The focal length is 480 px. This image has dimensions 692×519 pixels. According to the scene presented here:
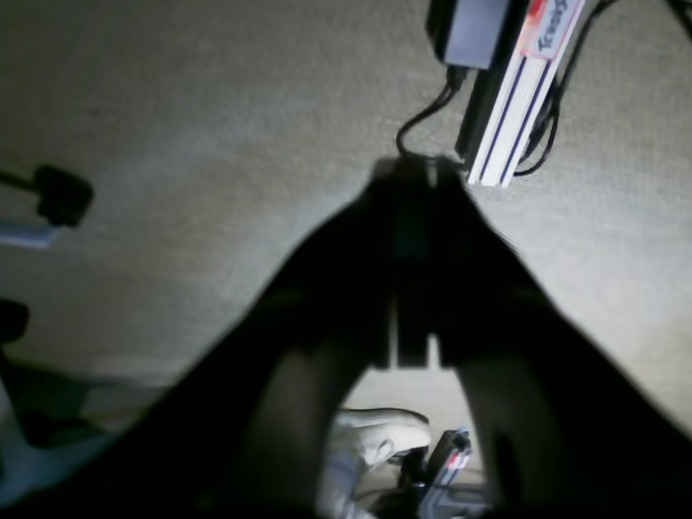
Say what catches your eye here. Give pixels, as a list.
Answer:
- red-edged label (554, 22)

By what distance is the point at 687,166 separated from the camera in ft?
2.121

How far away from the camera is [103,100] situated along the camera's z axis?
2.246 feet

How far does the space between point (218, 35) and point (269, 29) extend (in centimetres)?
6.4

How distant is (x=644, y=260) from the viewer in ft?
2.530

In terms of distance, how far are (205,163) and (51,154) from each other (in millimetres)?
216

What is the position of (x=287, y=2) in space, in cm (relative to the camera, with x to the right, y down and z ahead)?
(-6.8, -30.5, 57.4)

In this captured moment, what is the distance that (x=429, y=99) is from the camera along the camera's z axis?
0.638 meters

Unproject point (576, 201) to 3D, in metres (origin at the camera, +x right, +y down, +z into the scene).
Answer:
(0.360, -0.090, 0.709)

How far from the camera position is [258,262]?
863 mm

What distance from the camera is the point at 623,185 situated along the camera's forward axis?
68.0 cm

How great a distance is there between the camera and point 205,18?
0.598m

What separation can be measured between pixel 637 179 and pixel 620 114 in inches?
4.68

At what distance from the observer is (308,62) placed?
0.622 meters

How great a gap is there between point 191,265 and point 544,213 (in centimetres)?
60.3

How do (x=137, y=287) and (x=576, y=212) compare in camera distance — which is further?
(x=137, y=287)
